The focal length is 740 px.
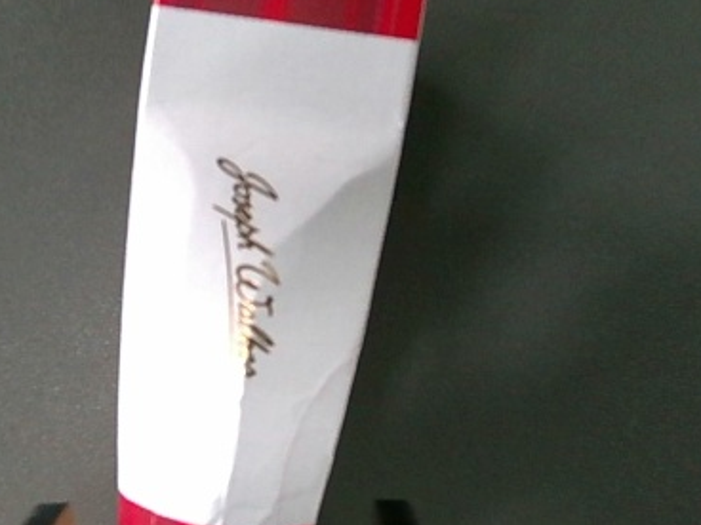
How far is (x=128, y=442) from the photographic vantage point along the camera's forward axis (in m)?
0.11

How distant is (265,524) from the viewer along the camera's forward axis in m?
0.11

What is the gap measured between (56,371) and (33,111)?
68mm

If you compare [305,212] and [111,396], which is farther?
[111,396]

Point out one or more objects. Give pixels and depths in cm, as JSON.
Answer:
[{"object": "red cookie box", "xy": [269, 276], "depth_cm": 11.0}]

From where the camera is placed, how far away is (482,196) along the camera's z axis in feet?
0.62

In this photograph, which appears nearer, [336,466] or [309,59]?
[309,59]

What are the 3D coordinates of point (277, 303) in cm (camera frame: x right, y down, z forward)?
(-1.1, 0.6, 11.0)

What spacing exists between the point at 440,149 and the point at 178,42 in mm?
95

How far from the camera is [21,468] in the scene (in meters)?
0.18

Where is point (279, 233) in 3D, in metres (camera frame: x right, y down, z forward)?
(-0.011, -0.004, 0.110)

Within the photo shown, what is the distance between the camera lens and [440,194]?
191 mm

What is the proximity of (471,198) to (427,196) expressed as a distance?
11 millimetres

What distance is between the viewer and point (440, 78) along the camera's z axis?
191mm

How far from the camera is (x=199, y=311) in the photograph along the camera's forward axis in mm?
109

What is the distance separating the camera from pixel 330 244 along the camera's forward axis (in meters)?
0.11

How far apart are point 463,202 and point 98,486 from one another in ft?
0.39

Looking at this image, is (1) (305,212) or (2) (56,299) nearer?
(1) (305,212)
